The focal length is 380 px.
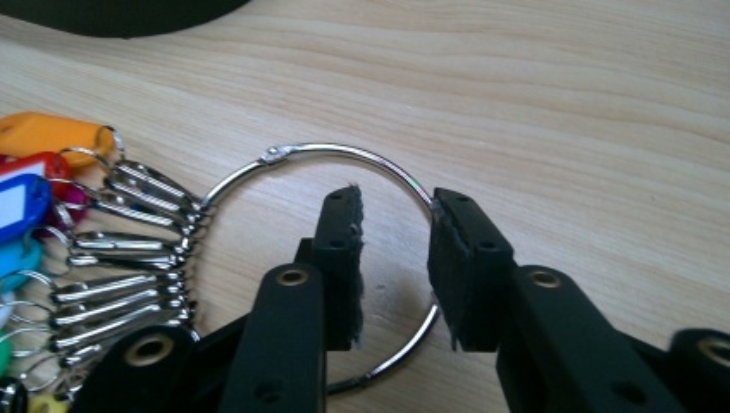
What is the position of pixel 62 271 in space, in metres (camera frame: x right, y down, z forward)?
(-0.098, 0.021, 0.121)

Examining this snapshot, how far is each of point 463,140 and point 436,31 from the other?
0.065 meters

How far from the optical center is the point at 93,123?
14.9 cm

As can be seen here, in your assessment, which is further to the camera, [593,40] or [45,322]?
[593,40]

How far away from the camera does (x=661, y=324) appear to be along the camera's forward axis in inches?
4.67

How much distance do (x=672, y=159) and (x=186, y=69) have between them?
20.7cm

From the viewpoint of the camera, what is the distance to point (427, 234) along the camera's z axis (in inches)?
5.16

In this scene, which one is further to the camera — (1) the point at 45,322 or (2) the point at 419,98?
(2) the point at 419,98

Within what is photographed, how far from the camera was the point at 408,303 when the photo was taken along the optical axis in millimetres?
120

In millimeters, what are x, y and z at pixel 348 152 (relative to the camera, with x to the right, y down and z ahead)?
(-6, -21, 145)

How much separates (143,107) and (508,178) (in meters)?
0.150

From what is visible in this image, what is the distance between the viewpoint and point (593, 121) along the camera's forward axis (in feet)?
0.515

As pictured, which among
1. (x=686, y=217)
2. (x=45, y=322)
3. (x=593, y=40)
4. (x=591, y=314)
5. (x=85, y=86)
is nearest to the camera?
(x=591, y=314)

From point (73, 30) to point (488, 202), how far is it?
0.644 feet

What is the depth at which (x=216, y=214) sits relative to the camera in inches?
5.21

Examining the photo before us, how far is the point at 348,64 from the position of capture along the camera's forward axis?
169mm

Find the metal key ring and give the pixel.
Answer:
[293, 154]

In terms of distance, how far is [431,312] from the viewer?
11.8 centimetres
